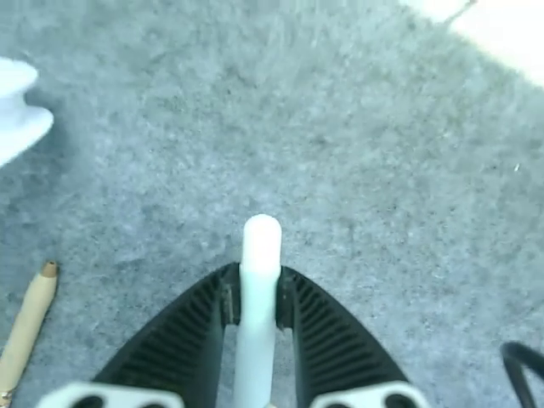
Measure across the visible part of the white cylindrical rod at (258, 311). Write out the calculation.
Actual size ≈ 1.2 cm
Edges: (241, 310), (275, 312)
Size in pixels = √((275 - 241)² + (312 - 310)²) = 34 px
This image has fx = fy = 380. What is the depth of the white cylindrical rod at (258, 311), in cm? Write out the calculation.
Depth = focal length × actual size / size in pixels = 380 × 1.2 / 34 = 13.4 cm
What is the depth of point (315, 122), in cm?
16.0
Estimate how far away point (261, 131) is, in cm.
16.1
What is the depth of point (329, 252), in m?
0.174
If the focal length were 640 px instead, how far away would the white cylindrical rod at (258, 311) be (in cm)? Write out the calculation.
Depth = focal length × actual size / size in pixels = 640 × 1.2 / 34 = 22.6 cm
